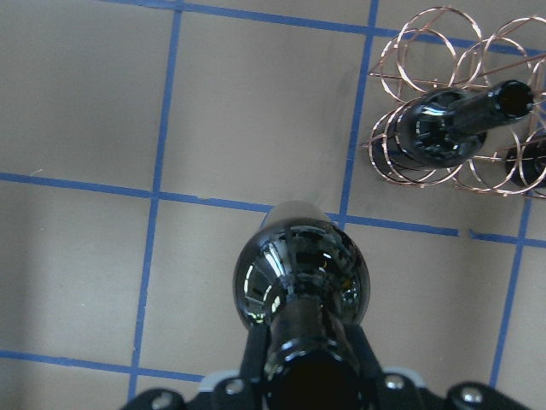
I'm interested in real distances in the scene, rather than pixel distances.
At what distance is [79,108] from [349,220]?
0.380 m

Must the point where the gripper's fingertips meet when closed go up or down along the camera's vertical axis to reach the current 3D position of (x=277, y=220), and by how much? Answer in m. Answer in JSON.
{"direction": "up", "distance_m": 0.050}

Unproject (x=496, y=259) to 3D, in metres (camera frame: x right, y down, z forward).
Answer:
(0.293, 0.076, 0.526)

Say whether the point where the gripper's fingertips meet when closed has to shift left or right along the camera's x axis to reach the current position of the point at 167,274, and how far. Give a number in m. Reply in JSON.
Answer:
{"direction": "left", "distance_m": 0.158}

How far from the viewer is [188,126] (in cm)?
51.2

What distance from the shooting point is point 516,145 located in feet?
1.606

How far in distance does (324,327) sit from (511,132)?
497mm

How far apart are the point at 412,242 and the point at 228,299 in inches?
10.14

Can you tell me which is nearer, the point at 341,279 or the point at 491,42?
the point at 341,279

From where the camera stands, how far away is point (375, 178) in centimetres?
51.7

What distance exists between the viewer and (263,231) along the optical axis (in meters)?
0.205

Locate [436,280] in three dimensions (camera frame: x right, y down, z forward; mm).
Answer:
(212, 105, 529)

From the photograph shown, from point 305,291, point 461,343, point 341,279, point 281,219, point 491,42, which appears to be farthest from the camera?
point 461,343

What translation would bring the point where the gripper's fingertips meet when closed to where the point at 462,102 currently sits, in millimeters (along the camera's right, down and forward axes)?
(126, -134, 131)

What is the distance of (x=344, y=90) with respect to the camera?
50.8 cm

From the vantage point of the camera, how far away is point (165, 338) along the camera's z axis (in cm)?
53.3

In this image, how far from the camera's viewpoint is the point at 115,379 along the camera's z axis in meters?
0.537

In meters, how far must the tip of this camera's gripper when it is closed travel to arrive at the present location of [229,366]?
0.418

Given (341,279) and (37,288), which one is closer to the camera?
(341,279)

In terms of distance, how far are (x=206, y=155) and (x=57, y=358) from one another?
344 millimetres

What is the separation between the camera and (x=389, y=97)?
509 millimetres

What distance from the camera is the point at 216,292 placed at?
0.529 meters

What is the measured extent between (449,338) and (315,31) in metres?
0.445

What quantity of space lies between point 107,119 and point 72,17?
0.135 m

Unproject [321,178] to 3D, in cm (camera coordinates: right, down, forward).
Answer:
(5.7, -3.1, 51.7)

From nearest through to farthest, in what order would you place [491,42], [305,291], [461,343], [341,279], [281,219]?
1. [305,291]
2. [341,279]
3. [281,219]
4. [491,42]
5. [461,343]
